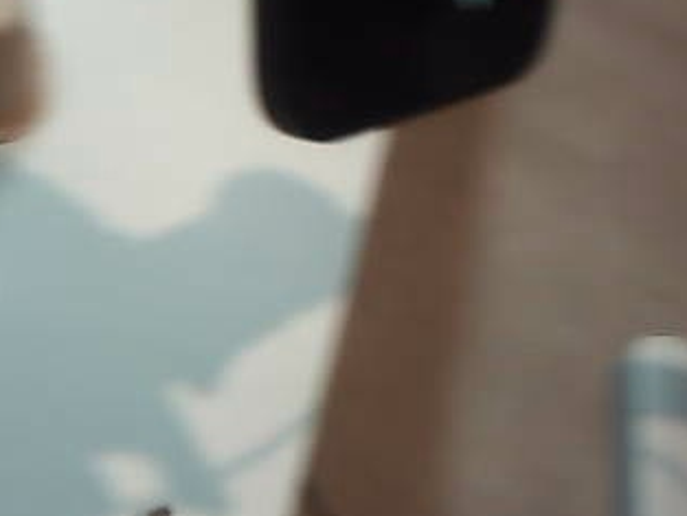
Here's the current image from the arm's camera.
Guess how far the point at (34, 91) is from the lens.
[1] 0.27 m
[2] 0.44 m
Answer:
2
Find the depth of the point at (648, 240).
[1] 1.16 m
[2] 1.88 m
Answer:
2
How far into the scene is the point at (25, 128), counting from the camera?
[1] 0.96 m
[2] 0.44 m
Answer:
2
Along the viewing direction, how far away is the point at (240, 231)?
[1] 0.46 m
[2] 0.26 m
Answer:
1
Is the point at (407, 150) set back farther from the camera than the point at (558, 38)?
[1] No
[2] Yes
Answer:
1
